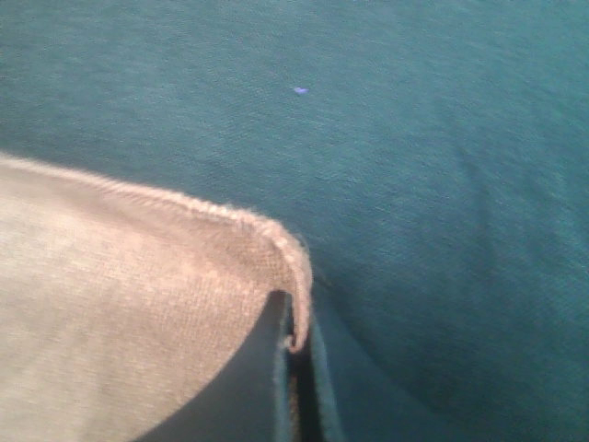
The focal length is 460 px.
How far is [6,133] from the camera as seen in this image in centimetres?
21.9

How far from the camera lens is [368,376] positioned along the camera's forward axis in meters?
0.080

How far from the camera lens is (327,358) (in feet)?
0.275

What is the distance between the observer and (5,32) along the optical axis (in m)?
0.254

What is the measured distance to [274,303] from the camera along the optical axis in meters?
0.108

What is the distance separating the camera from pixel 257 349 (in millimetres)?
88

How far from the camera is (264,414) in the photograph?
0.217 ft
